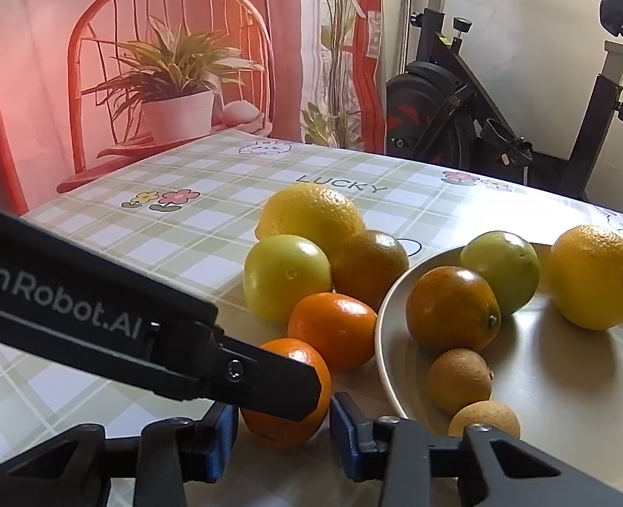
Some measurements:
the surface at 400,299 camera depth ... 7.6 inches
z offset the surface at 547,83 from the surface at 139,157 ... 15.9 inches
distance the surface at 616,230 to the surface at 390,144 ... 41.5 inches
